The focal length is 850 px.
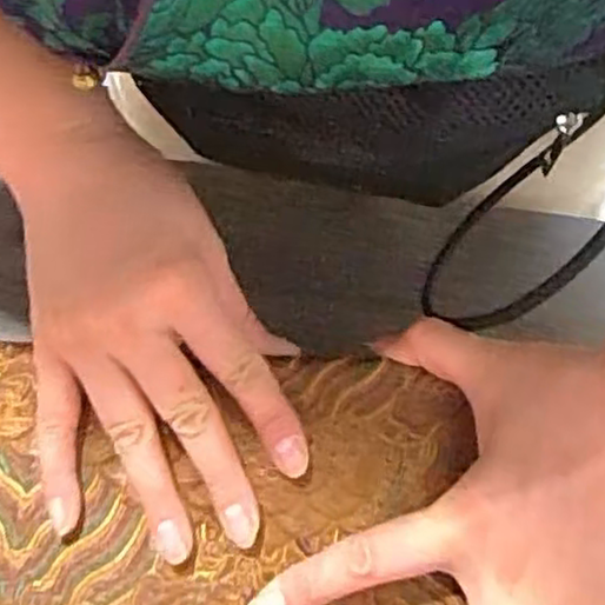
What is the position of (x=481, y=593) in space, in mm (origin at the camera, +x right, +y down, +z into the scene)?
(61, 96, 305)

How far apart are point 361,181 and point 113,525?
0.193 meters

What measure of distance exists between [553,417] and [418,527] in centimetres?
6.0

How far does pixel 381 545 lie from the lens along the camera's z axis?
0.310 metres

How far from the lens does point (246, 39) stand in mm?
244

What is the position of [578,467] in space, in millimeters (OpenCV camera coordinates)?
(89, 52, 283)

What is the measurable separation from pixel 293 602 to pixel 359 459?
0.181 feet

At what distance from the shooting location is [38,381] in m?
0.340

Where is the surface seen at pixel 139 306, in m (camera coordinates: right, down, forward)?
(-0.058, 0.000, 0.310)

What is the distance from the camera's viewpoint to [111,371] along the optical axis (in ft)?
1.075

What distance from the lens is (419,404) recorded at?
0.349 m

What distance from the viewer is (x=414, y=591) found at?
33.1 centimetres

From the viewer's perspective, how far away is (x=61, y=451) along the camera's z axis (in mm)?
337

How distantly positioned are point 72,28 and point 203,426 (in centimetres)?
15.1

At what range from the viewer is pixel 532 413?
301 mm

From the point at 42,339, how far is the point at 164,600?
106 mm

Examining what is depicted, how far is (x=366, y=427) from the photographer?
34.6cm
